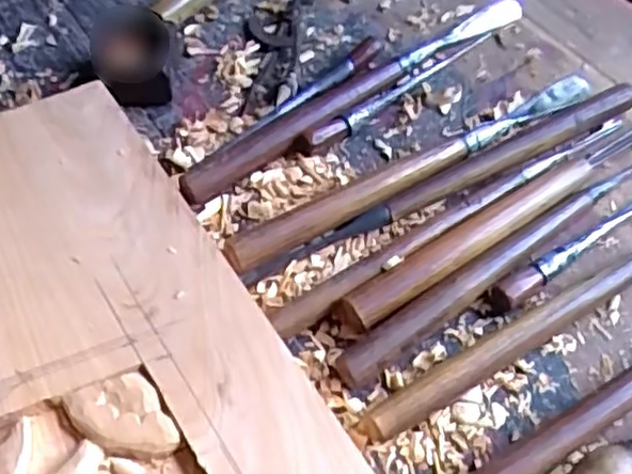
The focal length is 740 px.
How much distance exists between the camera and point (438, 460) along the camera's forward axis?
322 mm

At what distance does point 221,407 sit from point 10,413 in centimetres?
7.8

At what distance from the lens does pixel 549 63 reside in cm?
46.9

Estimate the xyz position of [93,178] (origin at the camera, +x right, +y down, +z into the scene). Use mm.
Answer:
(-104, -27, 348)

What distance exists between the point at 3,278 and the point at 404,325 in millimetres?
178

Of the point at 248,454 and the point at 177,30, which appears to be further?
the point at 177,30

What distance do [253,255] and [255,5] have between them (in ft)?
0.755

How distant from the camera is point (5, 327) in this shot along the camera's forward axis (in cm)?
30.3

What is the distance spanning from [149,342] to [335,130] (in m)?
0.186

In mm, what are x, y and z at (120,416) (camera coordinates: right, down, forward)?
(-73, 67, 277)

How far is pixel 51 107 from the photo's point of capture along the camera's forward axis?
14.59 inches

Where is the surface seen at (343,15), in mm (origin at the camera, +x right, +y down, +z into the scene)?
(19, -152, 507)

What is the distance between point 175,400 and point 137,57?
0.834 feet

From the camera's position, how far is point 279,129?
42.5 cm

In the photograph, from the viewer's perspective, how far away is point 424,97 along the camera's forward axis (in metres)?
0.452

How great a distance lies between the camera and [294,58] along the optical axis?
478 millimetres

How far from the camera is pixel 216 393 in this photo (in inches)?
11.07

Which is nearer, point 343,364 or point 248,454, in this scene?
point 248,454

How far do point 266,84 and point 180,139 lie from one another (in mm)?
69

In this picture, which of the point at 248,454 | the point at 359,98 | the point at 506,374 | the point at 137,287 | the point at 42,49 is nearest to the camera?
the point at 248,454

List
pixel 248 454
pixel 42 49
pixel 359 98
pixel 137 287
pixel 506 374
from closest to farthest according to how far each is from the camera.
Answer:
pixel 248 454
pixel 137 287
pixel 506 374
pixel 359 98
pixel 42 49

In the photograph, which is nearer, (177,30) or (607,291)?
(607,291)

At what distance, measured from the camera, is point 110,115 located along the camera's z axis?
14.48 inches
